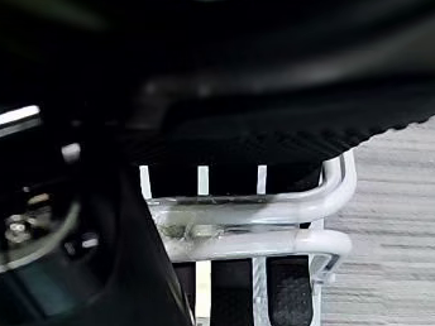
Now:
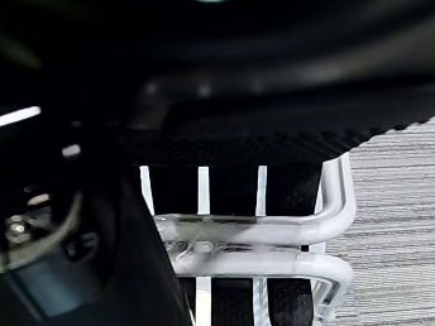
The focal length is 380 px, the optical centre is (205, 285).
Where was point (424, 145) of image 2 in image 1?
out of view
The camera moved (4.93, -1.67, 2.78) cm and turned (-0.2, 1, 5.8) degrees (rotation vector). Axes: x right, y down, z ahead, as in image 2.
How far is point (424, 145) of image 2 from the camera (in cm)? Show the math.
In image 1: out of view, so can't triangulate
Estimated depth: about 70.9 cm
